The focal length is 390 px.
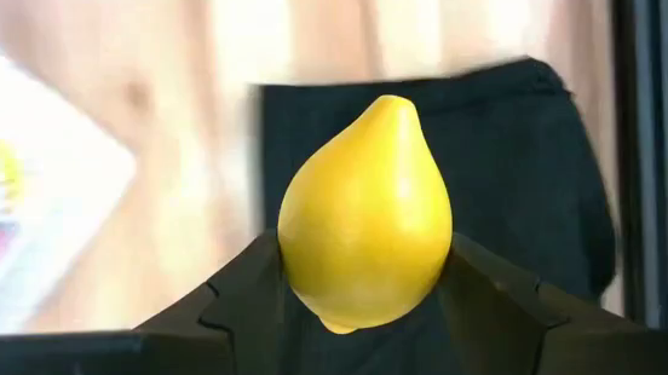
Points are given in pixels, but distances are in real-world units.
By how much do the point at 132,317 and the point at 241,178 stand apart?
0.373 ft

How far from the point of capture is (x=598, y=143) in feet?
0.732

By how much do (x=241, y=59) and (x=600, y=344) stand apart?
0.218 m

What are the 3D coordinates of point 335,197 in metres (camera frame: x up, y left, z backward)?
(-0.002, 0.000, -0.082)

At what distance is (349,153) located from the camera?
8.4cm

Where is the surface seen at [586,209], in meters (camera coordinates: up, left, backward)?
(-0.012, -0.138, -0.215)

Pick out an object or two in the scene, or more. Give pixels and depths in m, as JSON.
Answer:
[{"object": "yellow lemon", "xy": [366, 212], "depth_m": 0.080}]

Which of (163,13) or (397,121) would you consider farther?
(163,13)

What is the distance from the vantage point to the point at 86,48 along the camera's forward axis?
229 mm

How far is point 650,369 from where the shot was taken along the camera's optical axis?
4.6 centimetres

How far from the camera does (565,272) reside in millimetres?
218

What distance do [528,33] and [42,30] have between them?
0.922ft

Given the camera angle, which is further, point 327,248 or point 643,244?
point 643,244

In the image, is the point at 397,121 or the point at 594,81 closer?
the point at 397,121

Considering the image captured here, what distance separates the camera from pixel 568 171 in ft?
0.694

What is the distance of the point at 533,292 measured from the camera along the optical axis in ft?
0.239

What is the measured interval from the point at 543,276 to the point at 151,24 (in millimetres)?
267

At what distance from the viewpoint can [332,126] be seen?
8.49 inches
